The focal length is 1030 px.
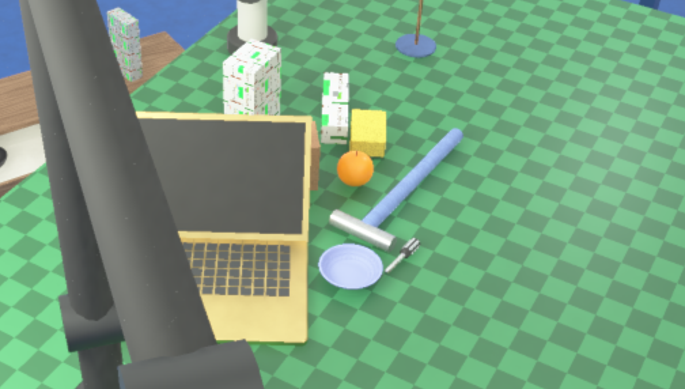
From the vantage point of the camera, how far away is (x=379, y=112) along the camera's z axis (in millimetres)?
1848

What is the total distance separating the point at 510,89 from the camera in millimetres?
2001

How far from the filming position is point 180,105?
190.0 cm

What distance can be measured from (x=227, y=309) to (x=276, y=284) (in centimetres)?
8.7

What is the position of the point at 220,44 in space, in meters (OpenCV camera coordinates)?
(-0.244, -0.301, 2.069)

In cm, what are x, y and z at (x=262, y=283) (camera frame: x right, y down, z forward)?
(-11.9, 13.3, 153.9)

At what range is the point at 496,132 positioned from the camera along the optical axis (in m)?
1.89

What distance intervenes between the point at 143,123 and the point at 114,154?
0.90m

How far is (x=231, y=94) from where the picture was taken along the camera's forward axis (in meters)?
1.78

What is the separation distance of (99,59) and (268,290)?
802 millimetres

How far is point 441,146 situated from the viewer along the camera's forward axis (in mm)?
1806

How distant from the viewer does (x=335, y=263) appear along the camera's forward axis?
1593 mm

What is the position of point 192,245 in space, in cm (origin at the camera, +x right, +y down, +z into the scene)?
(-23.4, 7.9, 159.3)

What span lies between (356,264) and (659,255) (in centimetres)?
48.4

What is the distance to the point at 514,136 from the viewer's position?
6.179 feet

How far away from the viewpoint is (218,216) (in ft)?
5.27
